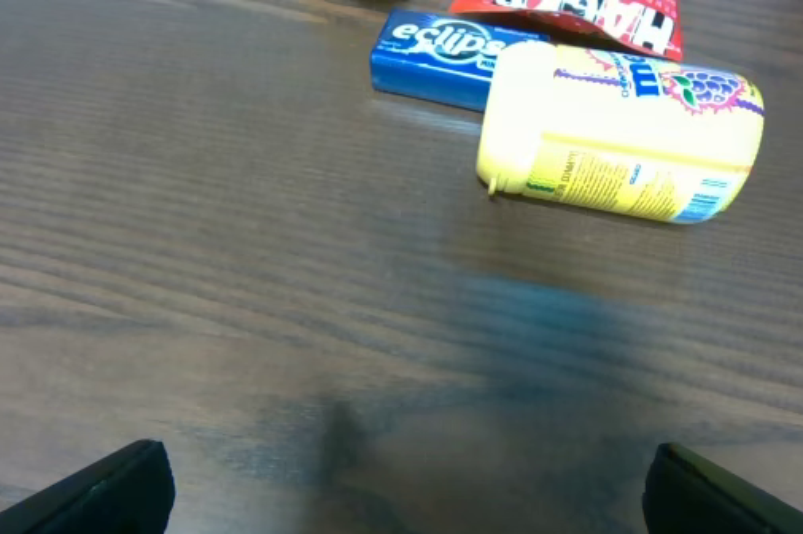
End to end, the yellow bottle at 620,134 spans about 3.6 in.
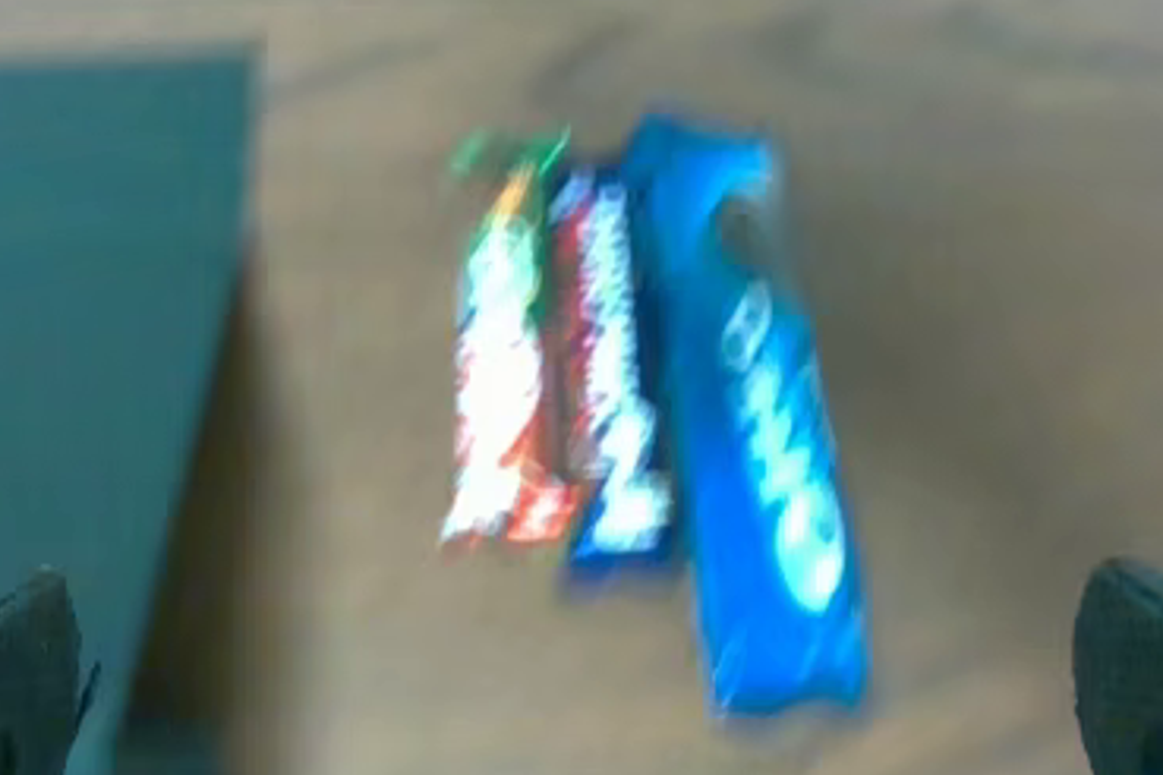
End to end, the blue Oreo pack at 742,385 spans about 6.8 in.
